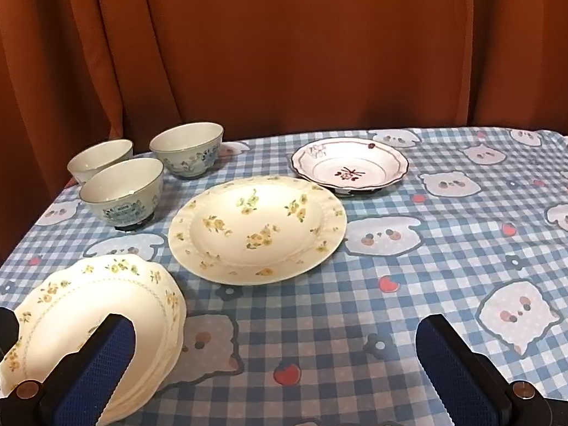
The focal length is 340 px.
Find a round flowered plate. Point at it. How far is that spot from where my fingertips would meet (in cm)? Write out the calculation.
Where the fingertips would meet: pixel (278, 314), depth ≈ 12.9 cm
Round flowered plate: pixel (255, 229), depth ≈ 41.4 cm
Ahead = object depth - fingertip depth = 41.4 - 12.9 = 28.5 cm
Right of the fingertips ≈ -2.6 cm
Down from the fingertips ≈ -2.6 cm
Straight-line distance = sqrt(ahead^2 + right^2 + down^2) = sqrt(28.5^2 + (-2.6)^2 + (-2.6)^2) = 28.7 cm
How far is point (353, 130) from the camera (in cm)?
66.6
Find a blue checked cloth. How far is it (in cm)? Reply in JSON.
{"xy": [309, 400], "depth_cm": 24.0}
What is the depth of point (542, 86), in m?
0.564
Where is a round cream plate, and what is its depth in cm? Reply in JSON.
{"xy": [63, 311], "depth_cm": 31.1}
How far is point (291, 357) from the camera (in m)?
0.275
